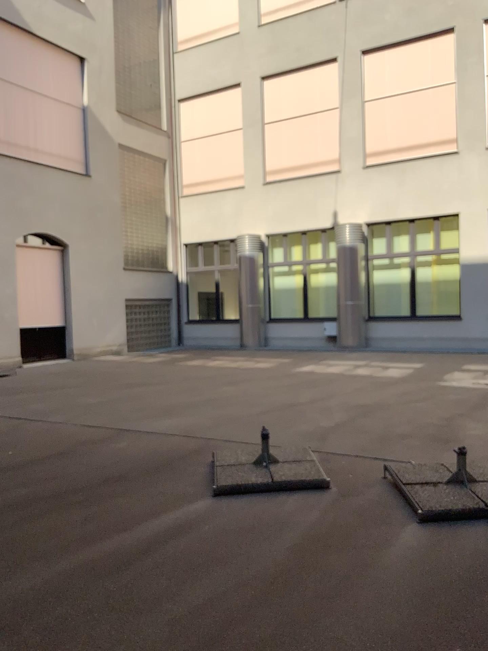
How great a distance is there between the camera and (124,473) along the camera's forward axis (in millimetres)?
4555

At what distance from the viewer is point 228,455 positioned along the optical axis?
488 centimetres

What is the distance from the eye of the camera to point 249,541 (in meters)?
3.24

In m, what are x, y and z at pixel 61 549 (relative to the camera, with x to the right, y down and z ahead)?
(-1.09, 1.34, 3.26)

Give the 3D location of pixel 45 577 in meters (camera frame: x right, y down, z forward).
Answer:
(-1.07, 1.36, 2.94)

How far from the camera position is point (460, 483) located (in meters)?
3.71

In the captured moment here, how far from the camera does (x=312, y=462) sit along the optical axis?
14.7ft

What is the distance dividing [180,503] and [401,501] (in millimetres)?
1532

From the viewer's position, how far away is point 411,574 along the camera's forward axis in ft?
9.18

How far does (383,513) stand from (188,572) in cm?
136

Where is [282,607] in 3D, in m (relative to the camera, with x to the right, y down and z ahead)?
(0.17, 1.32, 2.56)

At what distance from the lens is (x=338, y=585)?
2.73 m

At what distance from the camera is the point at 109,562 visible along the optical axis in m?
3.07

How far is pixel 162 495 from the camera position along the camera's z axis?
405cm
